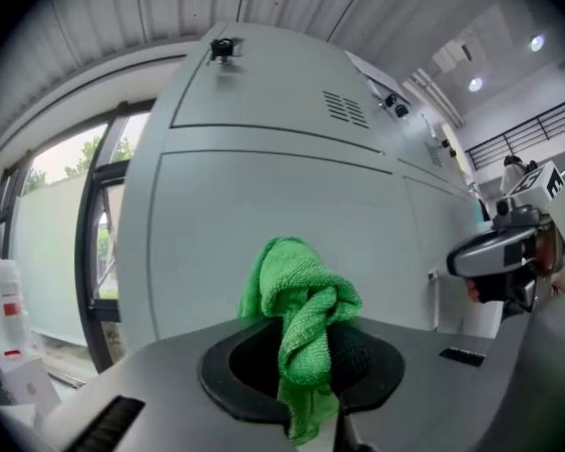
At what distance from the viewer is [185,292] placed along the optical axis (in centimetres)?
8.8

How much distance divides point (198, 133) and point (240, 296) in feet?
0.46

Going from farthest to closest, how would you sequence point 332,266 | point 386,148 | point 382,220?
point 386,148 → point 382,220 → point 332,266

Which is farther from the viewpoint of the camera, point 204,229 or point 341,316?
point 204,229

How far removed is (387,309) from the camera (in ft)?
0.42

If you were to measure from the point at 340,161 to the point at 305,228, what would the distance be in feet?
0.29

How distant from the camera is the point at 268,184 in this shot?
122 mm

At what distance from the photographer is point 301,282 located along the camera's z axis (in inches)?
3.08

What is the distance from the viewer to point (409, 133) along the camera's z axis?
235 millimetres

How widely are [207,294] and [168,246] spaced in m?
0.04

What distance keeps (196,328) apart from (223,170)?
0.12 m

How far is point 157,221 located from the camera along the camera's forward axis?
0.09 metres

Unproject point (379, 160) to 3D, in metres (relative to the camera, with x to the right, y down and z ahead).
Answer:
(0.126, -0.089, 0.172)

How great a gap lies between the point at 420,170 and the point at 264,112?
278 millimetres

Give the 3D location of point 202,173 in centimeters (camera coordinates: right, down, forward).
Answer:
(-6.2, -4.1, 11.0)

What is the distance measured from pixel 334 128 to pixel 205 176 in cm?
15.3

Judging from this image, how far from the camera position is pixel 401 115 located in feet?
0.64

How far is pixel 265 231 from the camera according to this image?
11.2cm

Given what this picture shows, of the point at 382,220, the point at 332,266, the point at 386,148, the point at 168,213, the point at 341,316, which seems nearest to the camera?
the point at 341,316

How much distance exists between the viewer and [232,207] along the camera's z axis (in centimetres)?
11.0

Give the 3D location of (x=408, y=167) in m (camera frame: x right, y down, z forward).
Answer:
(0.203, -0.099, 0.195)

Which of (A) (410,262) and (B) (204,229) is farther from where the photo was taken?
(A) (410,262)

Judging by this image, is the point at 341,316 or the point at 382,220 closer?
the point at 341,316
